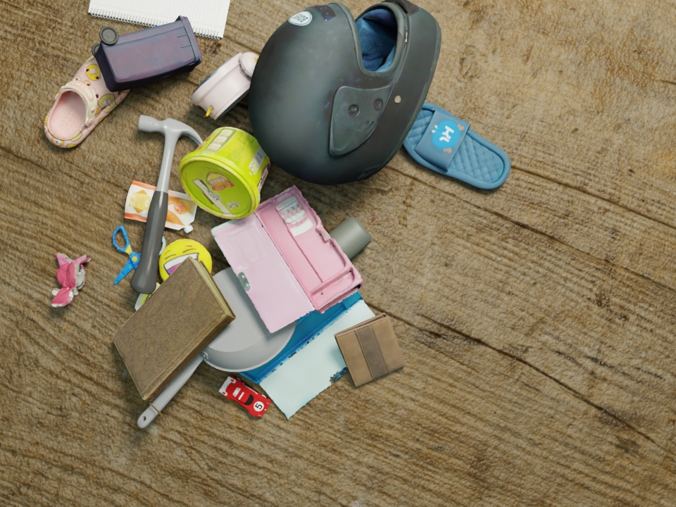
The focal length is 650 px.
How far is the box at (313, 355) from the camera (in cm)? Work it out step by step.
Opposite edges: (269, 397), (373, 313)
True size across the line of sight ~ 23.5 cm
Size in pixels = sqrt((373 - 269)**2 + (397 - 313)**2) = 134 px
Distance from the camera = focal length * true size / size in pixels = 650 * 23.5 / 134 = 114.0 cm
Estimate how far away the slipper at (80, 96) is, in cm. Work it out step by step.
Opposite edges: (103, 78), (45, 137)
True size across the line of sight ~ 14.5 cm
Size in pixels = sqrt((103 - 45)**2 + (137 - 78)**2) = 83 px
Distance from the camera = focal length * true size / size in pixels = 650 * 14.5 / 83 = 113.6 cm
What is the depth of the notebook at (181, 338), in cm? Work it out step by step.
Opposite edges: (216, 284), (131, 378)
True size across the line of sight ~ 21.1 cm
Size in pixels = sqrt((216 - 131)**2 + (378 - 284)**2) = 127 px
Distance from the camera = focal length * true size / size in pixels = 650 * 21.1 / 127 = 108.0 cm
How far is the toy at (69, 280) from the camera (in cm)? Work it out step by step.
Opposite edges: (61, 253), (55, 307)
True size across the line of sight ~ 9.7 cm
Size in pixels = sqrt((61 - 55)**2 + (307 - 253)**2) = 54 px
Distance from the camera = focal length * true size / size in pixels = 650 * 9.7 / 54 = 116.8 cm
